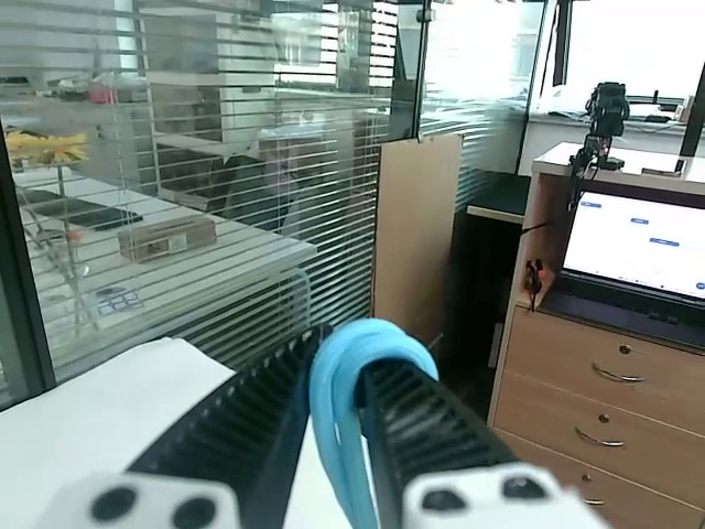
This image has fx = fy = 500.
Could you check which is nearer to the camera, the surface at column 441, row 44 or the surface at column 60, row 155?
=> the surface at column 60, row 155
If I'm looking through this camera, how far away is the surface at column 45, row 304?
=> 0.664 m
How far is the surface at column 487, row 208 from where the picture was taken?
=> 1.694 m
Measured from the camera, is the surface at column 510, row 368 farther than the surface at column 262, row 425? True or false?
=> true
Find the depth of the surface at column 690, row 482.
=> 1.191 m
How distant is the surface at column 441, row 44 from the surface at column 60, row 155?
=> 1.030 m
